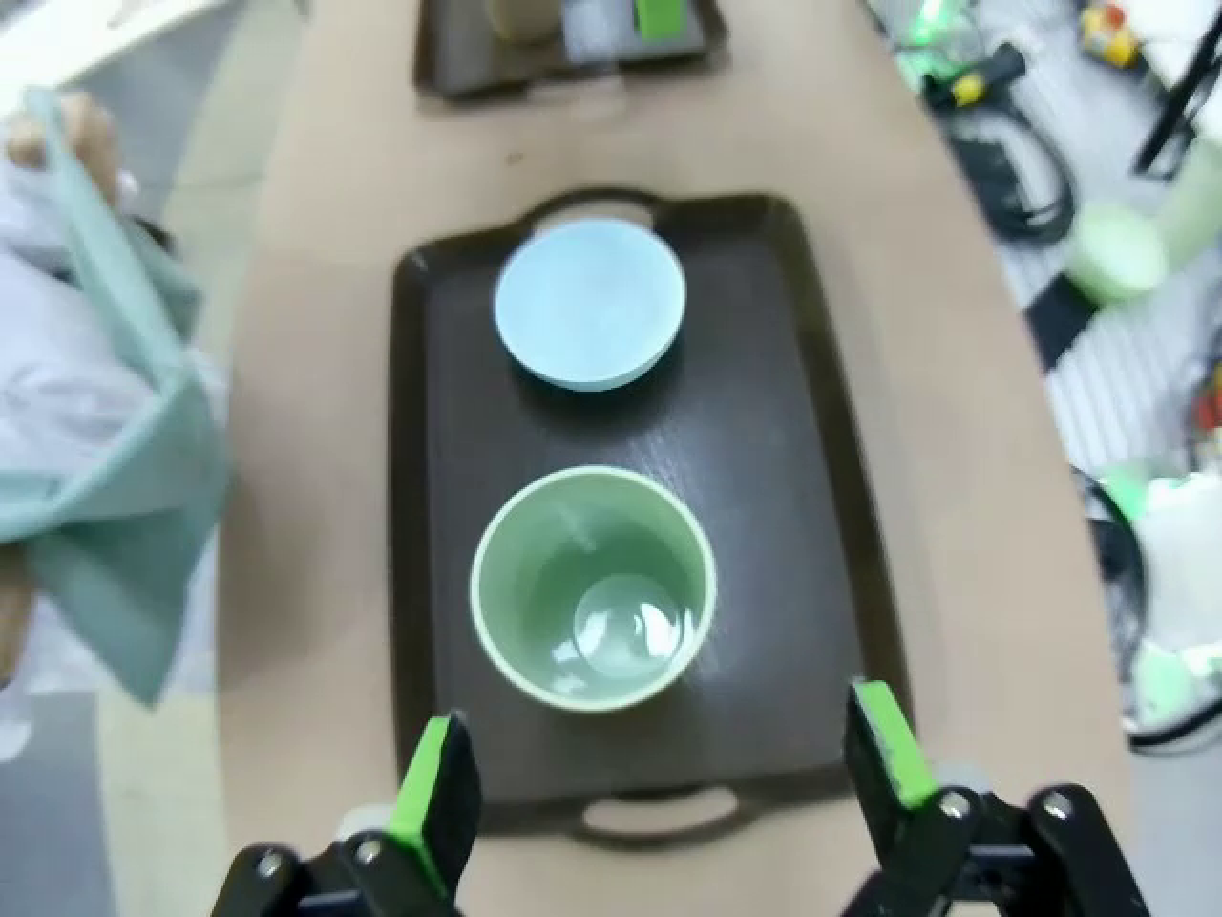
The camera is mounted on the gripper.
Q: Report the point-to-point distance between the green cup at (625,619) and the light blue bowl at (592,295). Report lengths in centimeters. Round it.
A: 19 centimeters.
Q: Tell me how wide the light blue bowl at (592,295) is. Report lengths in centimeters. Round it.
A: 11 centimeters.
